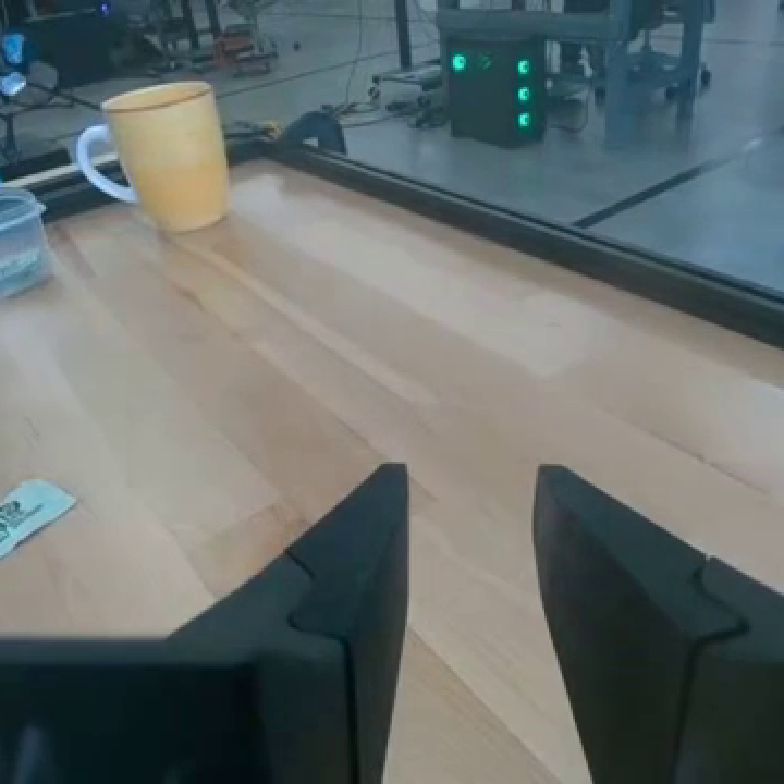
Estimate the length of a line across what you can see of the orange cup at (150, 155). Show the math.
Physical size: about 11.3 cm
Edge pixels: (139, 91), (164, 230)
Apparent size = sqrt((164 - 139)^2 + (230 - 91)^2) = 141 px
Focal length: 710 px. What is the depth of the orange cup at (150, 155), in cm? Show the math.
Distance = focal length * physical size / apparent size = 710 * 11.3 / 141 = 56.9 cm
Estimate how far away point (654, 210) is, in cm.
273.7
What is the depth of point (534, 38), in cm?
322.2
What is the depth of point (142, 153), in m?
0.540
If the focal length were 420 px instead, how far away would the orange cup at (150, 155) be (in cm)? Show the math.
Distance = focal length * physical size / apparent size = 420 * 11.3 / 141 = 33.7 cm
